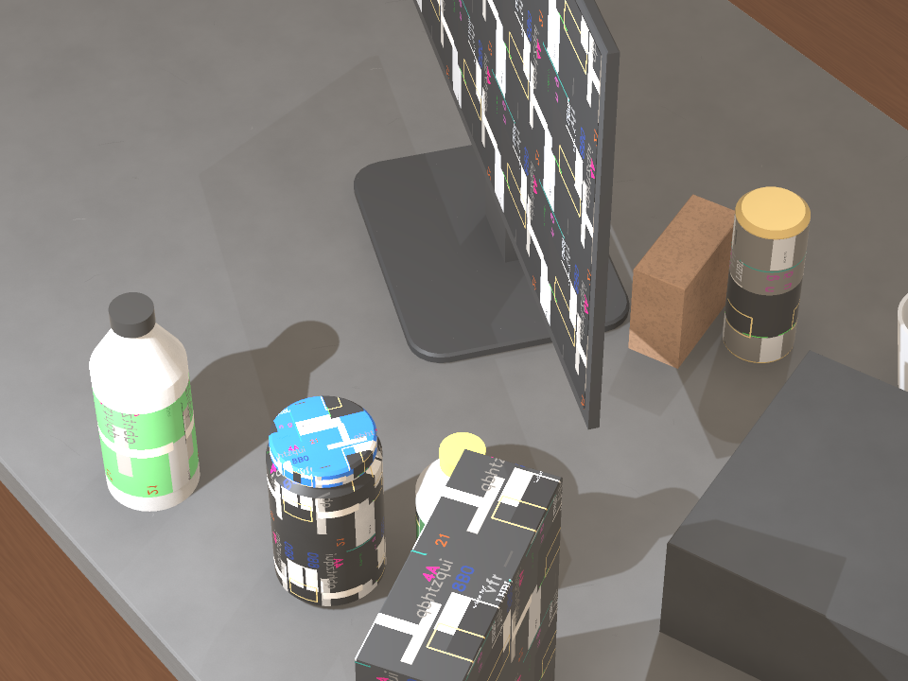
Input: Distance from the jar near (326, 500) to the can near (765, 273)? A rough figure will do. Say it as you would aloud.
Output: Thirty-eight centimetres.
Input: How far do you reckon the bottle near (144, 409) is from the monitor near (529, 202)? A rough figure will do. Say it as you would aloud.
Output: Thirty centimetres.
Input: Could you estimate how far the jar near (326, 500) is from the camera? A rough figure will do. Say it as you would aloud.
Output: One hundred sixty-six centimetres.
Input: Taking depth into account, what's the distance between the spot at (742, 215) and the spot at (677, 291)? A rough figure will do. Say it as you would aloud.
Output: Seven centimetres.
